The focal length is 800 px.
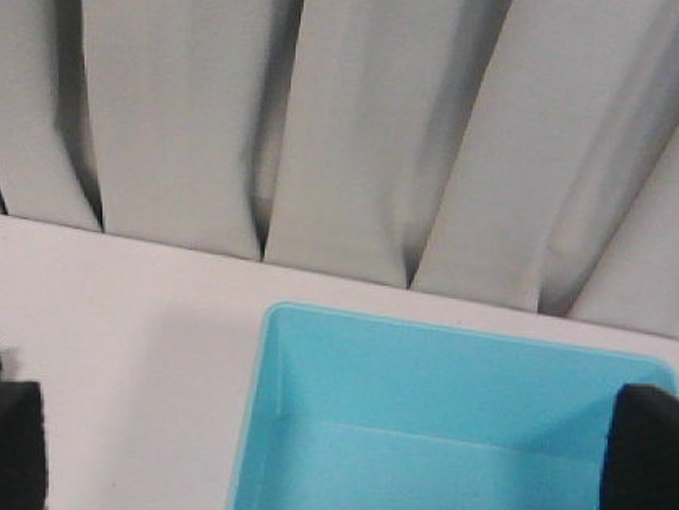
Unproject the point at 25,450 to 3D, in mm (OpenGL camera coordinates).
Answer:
(-41, -26, -105)

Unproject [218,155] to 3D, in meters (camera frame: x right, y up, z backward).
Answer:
(-0.082, 0.067, -0.538)

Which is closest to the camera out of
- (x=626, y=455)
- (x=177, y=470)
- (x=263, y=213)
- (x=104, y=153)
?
(x=626, y=455)

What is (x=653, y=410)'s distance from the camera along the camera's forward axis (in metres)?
0.104

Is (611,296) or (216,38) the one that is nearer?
(216,38)

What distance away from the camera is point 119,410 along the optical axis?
0.521m

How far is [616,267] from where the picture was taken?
57.9 cm

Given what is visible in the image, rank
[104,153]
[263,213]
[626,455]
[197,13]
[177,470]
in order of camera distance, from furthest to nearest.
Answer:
1. [263,213]
2. [104,153]
3. [177,470]
4. [197,13]
5. [626,455]

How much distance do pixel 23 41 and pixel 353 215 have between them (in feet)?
0.795

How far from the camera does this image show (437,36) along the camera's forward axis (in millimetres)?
466

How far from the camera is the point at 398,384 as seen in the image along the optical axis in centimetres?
49.4

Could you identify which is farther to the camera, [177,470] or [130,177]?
[130,177]

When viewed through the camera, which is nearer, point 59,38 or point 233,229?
point 59,38

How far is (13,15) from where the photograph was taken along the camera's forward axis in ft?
1.529

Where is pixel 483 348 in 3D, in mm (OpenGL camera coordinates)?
(83, -54, -465)

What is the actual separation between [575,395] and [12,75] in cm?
39.9

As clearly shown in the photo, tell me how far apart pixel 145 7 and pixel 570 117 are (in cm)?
25.6

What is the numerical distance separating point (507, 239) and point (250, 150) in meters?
0.191

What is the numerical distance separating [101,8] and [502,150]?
0.255 metres

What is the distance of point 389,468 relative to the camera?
1.669 feet

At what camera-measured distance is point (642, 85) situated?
1.579ft

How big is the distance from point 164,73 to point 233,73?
42 millimetres

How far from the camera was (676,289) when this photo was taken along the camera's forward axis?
1.903 ft
